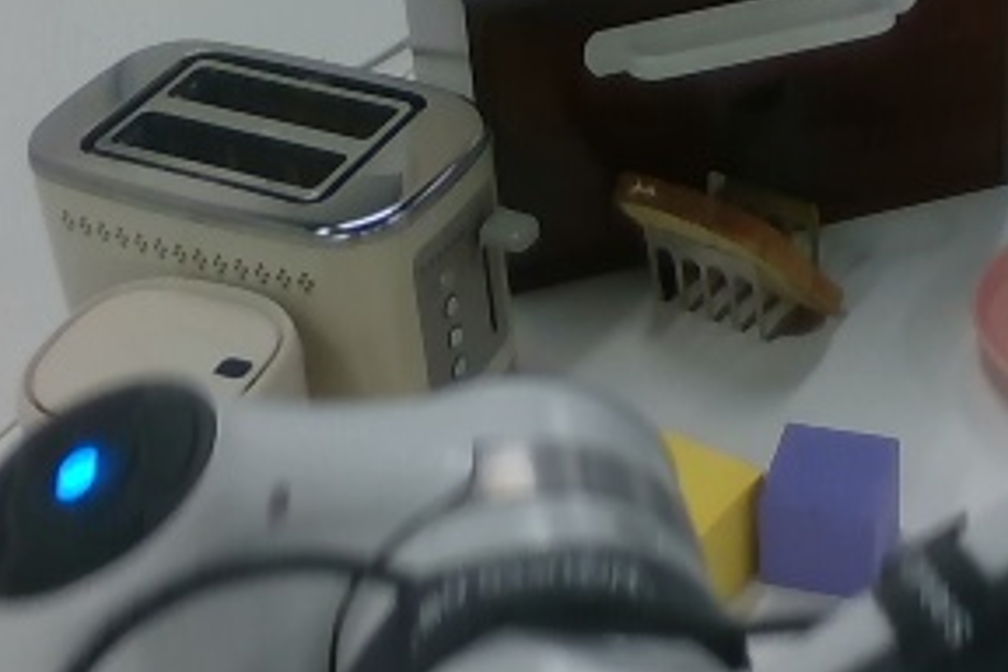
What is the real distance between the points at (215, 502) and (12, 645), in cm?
5.4
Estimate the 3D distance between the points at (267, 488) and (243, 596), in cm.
2.5
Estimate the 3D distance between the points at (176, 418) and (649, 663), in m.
0.123
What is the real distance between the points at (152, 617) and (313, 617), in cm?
4.5
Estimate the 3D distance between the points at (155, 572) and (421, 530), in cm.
6.5
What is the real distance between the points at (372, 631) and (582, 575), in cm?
5.1
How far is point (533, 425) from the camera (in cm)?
51.8
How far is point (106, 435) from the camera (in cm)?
49.6
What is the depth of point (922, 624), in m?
0.426
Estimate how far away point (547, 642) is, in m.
0.455
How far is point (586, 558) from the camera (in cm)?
47.9
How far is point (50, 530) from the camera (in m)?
0.476
